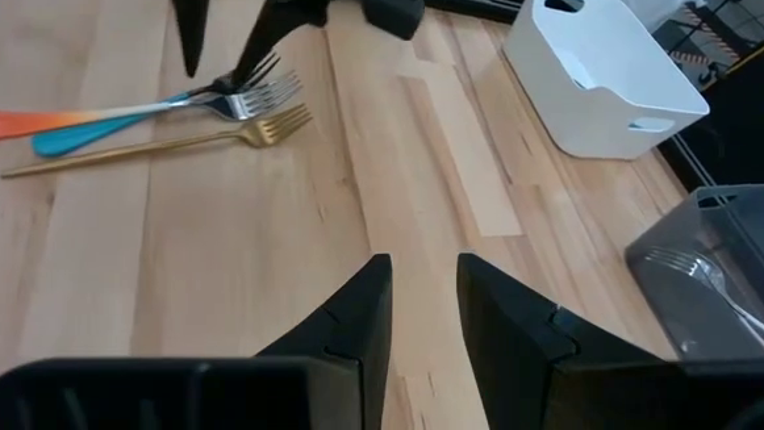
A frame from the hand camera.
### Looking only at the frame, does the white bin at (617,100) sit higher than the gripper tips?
yes

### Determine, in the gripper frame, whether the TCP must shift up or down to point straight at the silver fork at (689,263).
down

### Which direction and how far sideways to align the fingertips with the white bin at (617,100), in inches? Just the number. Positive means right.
7.4

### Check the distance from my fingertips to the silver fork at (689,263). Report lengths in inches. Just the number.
11.7

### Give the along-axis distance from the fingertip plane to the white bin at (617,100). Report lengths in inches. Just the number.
11.0

